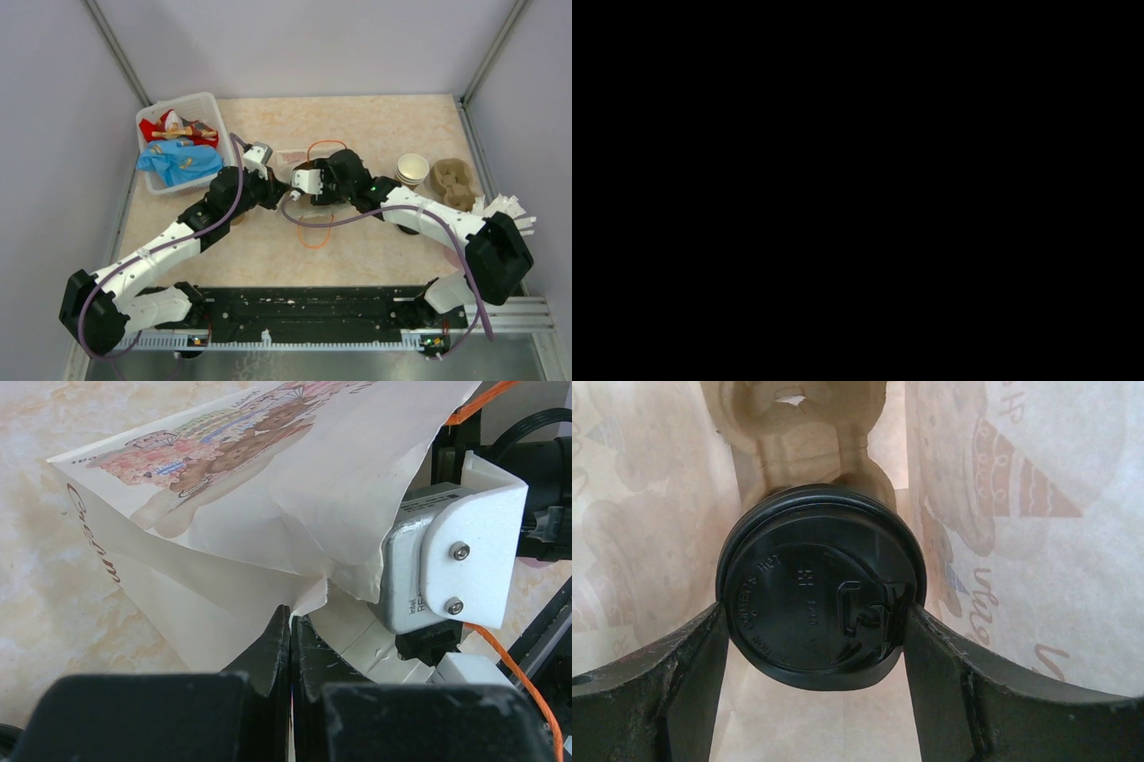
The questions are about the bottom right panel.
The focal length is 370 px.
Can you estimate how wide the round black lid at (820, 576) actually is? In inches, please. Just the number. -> 2.9
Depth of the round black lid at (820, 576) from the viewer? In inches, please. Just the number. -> 5.4
